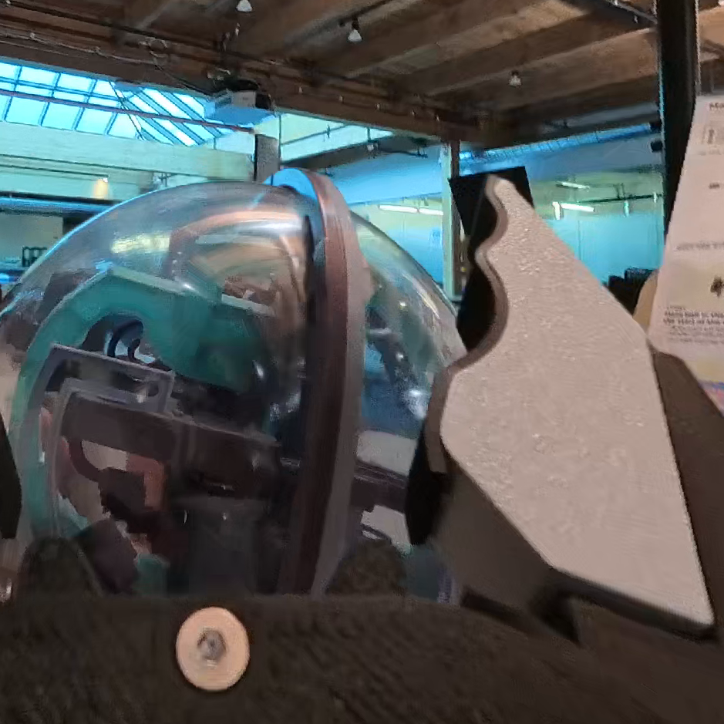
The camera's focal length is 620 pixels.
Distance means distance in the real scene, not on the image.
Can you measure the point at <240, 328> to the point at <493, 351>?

Around 7.0 cm

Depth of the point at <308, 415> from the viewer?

Around 13.4 cm

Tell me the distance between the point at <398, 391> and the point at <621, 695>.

Around 9.8 cm

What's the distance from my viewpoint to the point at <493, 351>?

Around 9.0 cm

